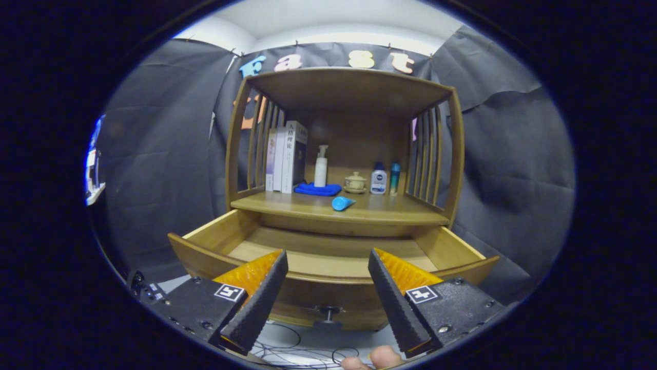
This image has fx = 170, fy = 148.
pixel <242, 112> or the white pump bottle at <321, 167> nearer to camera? pixel <242, 112>
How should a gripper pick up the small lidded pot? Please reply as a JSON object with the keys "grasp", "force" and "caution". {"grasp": "hold it around the sides of the body", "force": "gentle", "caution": "keep it upright, as the lid may come off"}
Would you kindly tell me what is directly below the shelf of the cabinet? An open drawer
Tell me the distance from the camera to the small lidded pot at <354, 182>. 57.9 cm from the camera.
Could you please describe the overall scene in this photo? A wooden cabinet with an open shelf and a pulled-out drawer stands in front of dark sheeting. Books, bottles and a few other small items sit on the shelf. The two jaws of a gripper reach in from the bottom of the view.
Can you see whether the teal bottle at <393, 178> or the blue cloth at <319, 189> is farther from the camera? The teal bottle is further away.
